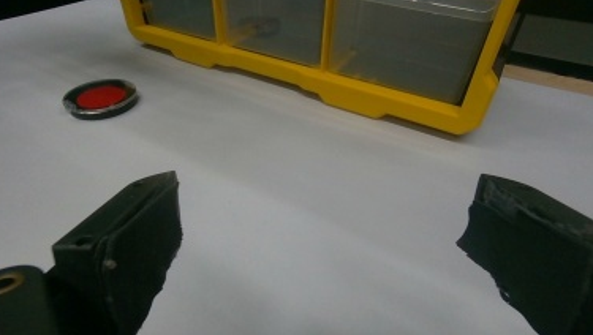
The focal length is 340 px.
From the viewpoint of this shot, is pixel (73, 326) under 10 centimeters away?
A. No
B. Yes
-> B. Yes
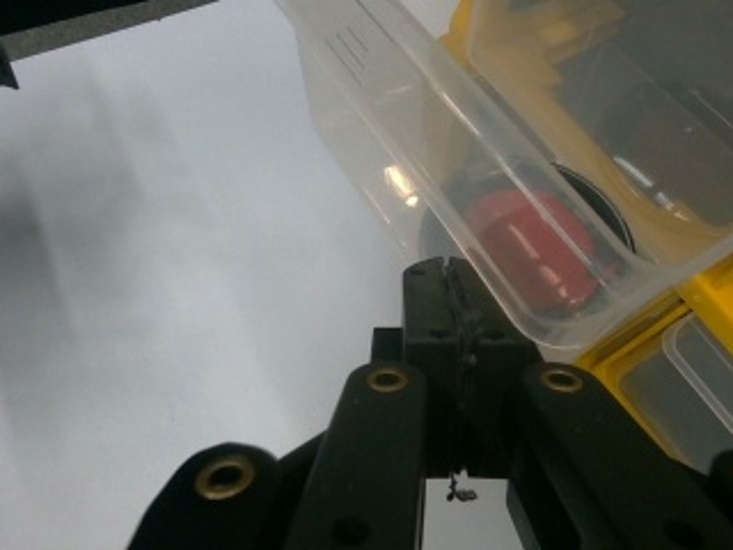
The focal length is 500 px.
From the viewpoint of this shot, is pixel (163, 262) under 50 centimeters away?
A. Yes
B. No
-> A. Yes
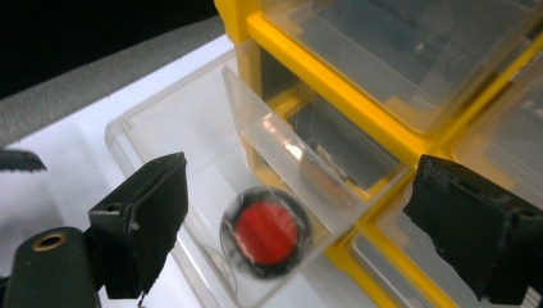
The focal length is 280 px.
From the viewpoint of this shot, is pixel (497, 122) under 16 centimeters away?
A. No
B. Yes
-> B. Yes
